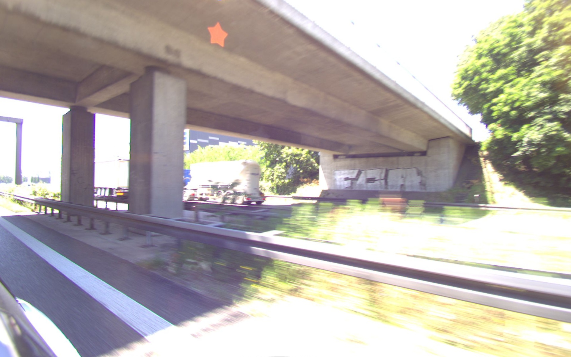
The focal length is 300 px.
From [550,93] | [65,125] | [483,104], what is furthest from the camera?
[483,104]

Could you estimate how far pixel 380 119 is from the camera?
745 inches

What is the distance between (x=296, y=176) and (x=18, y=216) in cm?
2726

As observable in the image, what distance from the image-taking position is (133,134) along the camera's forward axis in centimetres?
882

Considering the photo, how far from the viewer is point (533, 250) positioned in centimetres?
316

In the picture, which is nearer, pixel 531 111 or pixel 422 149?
pixel 531 111

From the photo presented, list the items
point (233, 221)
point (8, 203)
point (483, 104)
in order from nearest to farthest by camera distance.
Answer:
point (233, 221)
point (8, 203)
point (483, 104)

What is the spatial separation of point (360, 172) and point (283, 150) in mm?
10604

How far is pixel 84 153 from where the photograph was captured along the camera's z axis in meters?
13.6

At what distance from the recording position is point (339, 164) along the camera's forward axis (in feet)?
107

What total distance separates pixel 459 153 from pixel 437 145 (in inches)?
155

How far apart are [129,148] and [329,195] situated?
24383 millimetres

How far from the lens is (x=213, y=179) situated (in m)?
6.01

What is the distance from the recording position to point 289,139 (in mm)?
24782

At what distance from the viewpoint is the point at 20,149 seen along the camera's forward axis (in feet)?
84.7

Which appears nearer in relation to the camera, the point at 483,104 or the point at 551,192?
the point at 551,192

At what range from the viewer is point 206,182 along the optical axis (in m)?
5.85

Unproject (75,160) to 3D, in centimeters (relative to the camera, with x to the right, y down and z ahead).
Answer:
(-925, -73, 1339)

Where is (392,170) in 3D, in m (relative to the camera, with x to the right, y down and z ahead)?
(10.81, -0.64, 28.75)

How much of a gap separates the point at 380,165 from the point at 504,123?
10.4m

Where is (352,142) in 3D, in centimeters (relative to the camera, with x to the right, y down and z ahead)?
(713, -337, 2948)

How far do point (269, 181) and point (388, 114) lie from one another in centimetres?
1012
